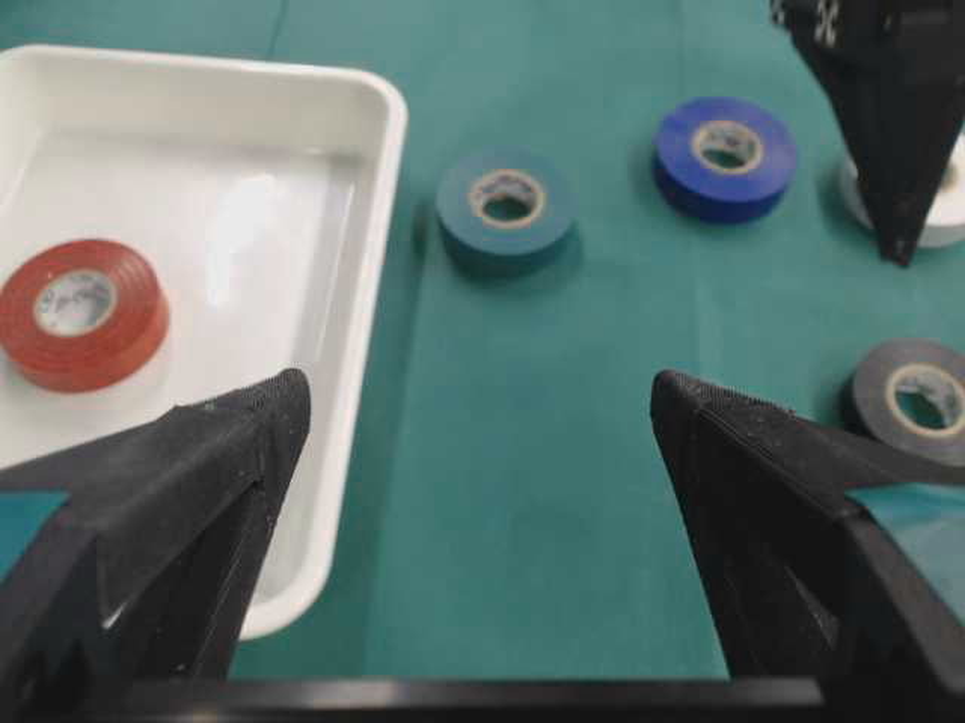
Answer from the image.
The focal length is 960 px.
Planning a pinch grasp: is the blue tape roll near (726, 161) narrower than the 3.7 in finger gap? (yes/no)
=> Yes
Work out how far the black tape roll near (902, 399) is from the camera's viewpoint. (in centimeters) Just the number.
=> 45.4
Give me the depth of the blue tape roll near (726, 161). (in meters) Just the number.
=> 0.525
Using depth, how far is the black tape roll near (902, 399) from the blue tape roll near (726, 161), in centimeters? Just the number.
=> 15.9
